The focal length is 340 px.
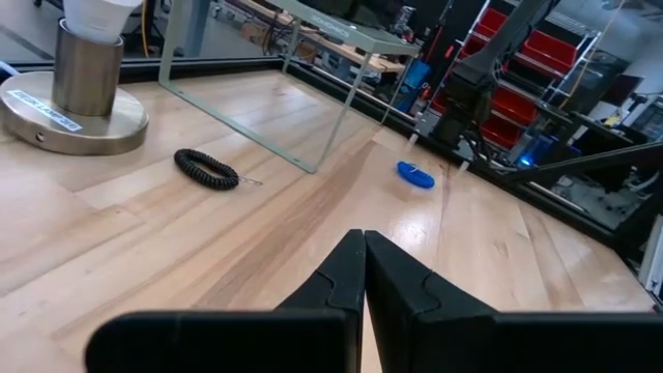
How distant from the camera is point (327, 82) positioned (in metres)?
0.686

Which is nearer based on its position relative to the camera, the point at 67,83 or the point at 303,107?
the point at 67,83

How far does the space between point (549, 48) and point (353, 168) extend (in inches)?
158.06

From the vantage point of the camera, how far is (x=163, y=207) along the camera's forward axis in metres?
0.243

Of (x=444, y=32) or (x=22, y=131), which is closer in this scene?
(x=22, y=131)

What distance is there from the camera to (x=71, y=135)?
24.2 centimetres

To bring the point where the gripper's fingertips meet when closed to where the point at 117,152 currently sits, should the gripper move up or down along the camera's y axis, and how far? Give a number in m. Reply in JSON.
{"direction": "up", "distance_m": 0.049}

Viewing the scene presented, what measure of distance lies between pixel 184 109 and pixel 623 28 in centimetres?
471.3

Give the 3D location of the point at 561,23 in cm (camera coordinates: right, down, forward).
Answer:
(241.0, -175.9, 351.2)

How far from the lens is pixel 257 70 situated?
0.618 metres

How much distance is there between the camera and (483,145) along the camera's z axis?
64.5 cm

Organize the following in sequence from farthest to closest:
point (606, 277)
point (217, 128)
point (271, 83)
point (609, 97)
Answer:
point (609, 97)
point (271, 83)
point (606, 277)
point (217, 128)

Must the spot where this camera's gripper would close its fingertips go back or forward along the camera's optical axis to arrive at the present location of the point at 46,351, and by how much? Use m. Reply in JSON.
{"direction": "forward", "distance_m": 0.035}

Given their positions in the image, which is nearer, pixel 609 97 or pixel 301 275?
pixel 301 275

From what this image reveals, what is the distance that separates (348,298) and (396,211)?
12.84 inches

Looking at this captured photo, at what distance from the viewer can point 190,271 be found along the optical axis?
8.17 inches

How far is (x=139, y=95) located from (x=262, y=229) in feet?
0.753

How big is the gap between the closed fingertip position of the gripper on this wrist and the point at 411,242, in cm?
24.3

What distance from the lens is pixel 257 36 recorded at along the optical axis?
342.2 centimetres

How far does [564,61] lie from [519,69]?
0.403 metres

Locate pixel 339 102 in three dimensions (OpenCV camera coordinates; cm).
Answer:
(1.0, -17.3, 66.3)

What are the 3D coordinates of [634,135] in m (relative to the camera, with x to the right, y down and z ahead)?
(2.812, -0.508, 3.109)

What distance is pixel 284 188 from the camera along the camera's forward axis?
1.083 ft

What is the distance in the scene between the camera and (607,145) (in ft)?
10.179

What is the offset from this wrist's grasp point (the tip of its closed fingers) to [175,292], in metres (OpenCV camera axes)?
(-0.101, 0.040, 0.082)

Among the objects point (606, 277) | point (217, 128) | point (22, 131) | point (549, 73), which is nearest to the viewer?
point (22, 131)

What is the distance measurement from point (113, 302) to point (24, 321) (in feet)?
0.111
